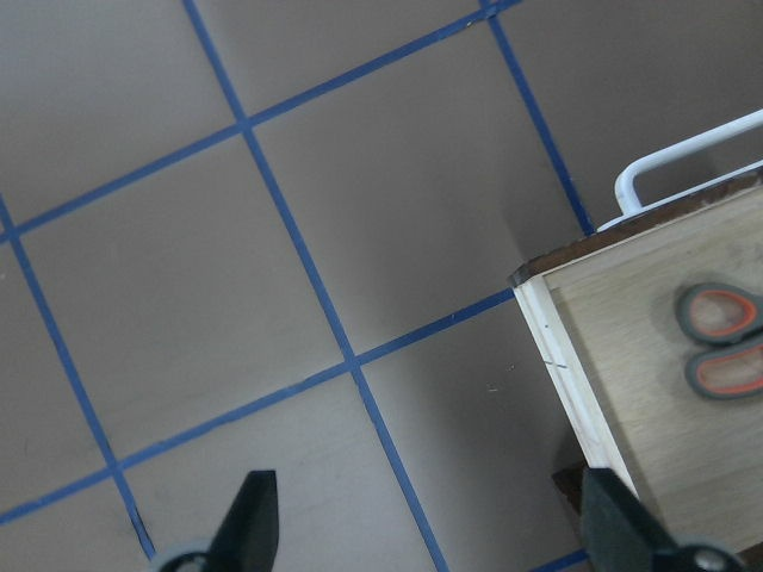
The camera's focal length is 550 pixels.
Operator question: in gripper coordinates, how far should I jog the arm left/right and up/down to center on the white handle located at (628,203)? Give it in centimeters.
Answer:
Move the gripper 14.1cm right and 9.1cm up.
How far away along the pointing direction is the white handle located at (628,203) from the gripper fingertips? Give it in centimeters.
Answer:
The white handle located at (628,203): 19.6cm.
